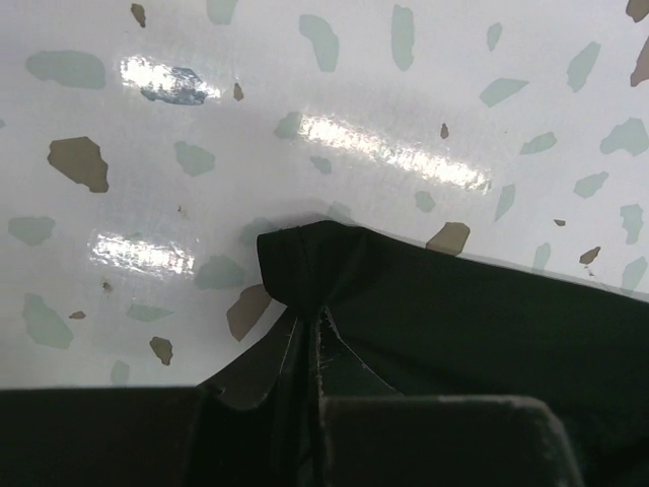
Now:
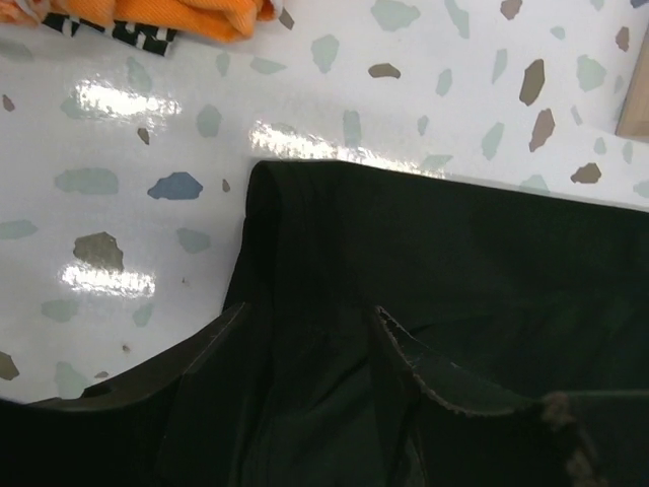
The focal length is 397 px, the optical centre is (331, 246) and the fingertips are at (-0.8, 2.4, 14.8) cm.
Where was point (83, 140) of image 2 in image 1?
[64, 14]
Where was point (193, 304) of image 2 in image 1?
[189, 239]
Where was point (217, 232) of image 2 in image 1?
[224, 150]
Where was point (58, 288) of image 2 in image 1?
[28, 202]
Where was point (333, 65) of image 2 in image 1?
out of view
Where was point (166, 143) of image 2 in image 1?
[167, 27]
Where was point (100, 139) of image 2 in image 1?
[85, 14]
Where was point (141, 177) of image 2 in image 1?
[133, 69]
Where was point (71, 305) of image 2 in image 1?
[43, 226]
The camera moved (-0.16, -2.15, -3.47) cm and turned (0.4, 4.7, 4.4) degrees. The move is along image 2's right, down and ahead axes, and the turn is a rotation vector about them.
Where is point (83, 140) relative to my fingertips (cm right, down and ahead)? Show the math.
In image 1: (64, 14)
Lens distortion: small
Without the rotation = (64, 14) rotated by (-0.4, -4.7, -4.4) degrees = (-3, 27)
Shift in y = 27 - 140 = -113 px
Pixels from centre = 27 - 246 = -219 px
Depth = (focal length × move down - pixels from centre × move ahead) / shift = (397 × (-2.15) - (-219) × (-3.47)) / (-113) = (-853.55 - 759.93) / (-113) = -1613.48 / (-113) = 14.3 cm
Right of the camera ≈ -9.1 cm
Down from the camera ≈ -3.9 cm
Offset = (right, down, depth) - fingertips = (-9.1, -3.9, 14.3) - (-0.8, 2.4, 14.8) = (-8.3, -6.3, -0.5) cm
Between the fingers? no
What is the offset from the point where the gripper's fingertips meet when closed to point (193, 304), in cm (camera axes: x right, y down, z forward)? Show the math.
In image 1: (189, 239)
Lens distortion: small
Without the rotation = (189, 239) rotated by (-0.4, -4.7, -4.4) degrees = (151, 254)
Shift in y = 254 - 304 = -50 px
Pixels from centre = 254 - 246 = 8 px
Depth = (focal length × move down - pixels from centre × move ahead) / shift = (397 × (-2.15) - 8 × (-3.47)) / (-50) = (-853.55 - (-27.76)) / (-50) = -825.79 / (-50) = 16.5 cm
Right of the camera = (x - centre x) × depth / focal length = (193 - 331) × 16.5 / 397 = -5.7 cm
Down from the camera = (y - centre y) × depth / focal length = (304 - 246) × 16.5 / 397 = 2.4 cm
Offset = (right, down, depth) - fingertips = (-5.7, 2.4, 16.5) - (-0.8, 2.4, 14.8) = (-4.9, 0.0, 1.7) cm
Between the fingers? maybe
